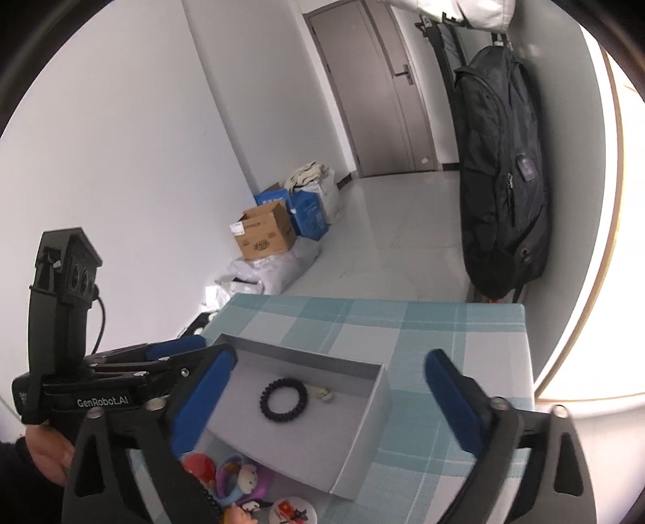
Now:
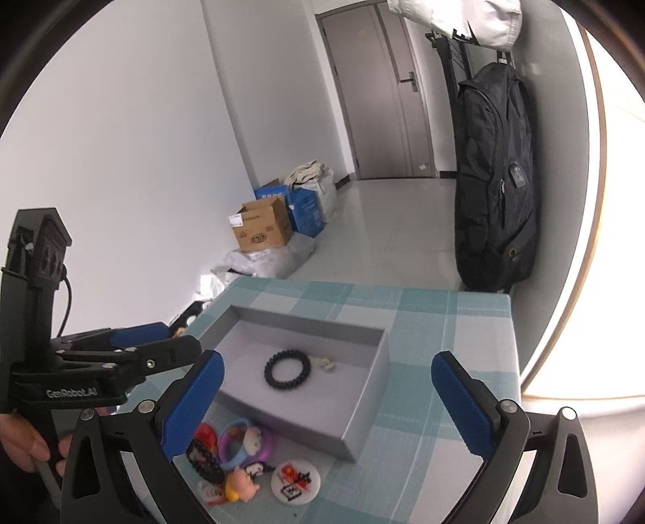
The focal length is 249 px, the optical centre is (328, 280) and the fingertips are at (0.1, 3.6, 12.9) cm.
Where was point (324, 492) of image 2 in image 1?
out of view
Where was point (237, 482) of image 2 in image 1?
[234, 519]
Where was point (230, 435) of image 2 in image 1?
[227, 470]
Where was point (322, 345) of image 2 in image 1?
[319, 375]
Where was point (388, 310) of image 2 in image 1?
[390, 328]
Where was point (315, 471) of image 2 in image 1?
[312, 509]
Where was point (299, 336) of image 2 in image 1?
[294, 366]
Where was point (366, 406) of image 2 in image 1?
[365, 441]
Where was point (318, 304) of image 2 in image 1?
[316, 323]
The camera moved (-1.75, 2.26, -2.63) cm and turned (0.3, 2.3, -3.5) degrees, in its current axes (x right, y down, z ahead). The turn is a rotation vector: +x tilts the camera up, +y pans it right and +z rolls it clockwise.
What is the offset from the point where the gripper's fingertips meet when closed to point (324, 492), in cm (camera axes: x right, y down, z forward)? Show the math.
Match in image 1: out of view, so can't triangulate
Estimated depth ~ 13.9 cm
Right of the camera ~ -0.3 cm
Down from the camera ~ 16.2 cm
From the fingertips = (right, down, depth) - fingertips = (-0.3, 16.2, 13.9) - (0.1, 3.6, 12.9) = (-0.4, 12.6, 1.0) cm
Is that point where the fingertips would close? no
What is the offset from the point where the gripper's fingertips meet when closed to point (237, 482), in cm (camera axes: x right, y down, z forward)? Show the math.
Match in image 1: (234, 519)
Lens distortion: too large to triangulate
Estimated depth ~ 13.2 cm
Right of the camera ~ -6.9 cm
Down from the camera ~ 15.3 cm
From the fingertips = (right, down, depth) - fingertips = (-6.9, 15.3, 13.2) - (0.1, 3.6, 12.9) = (-7.0, 11.7, 0.3) cm
Is that point where the fingertips would close? no
